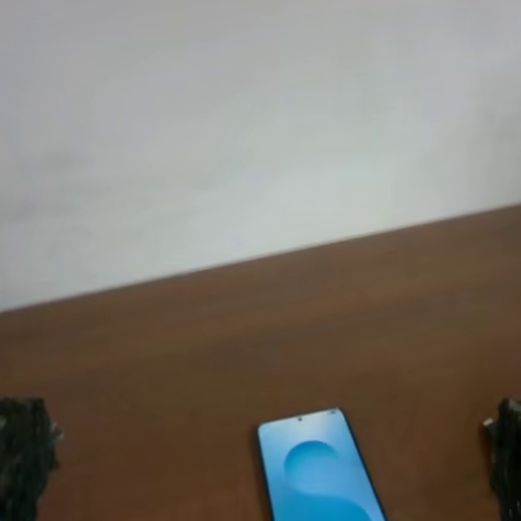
From the hand's current position, the phone at [320, 489] is to the right.
Only counting the approach direction, the phone at [320, 489] is forward of the fingertip plane by 16 centimeters.
